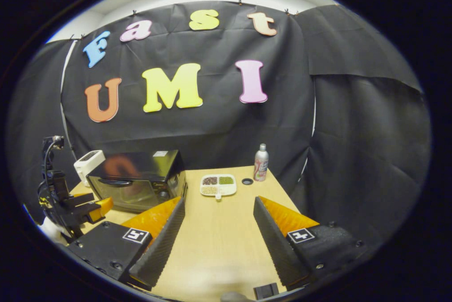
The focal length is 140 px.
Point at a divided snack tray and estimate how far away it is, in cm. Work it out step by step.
Position in the image: (217, 183)
Edges: (200, 186), (236, 186)
Size in the image = 236 - 200 = 36 px
Real size ≈ 15.9 cm
Depth = focal length × real size / size in the image = 140 × 15.9 / 36 = 61.8 cm
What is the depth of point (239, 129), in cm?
81.4
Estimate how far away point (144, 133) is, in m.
0.746
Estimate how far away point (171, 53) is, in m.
0.645
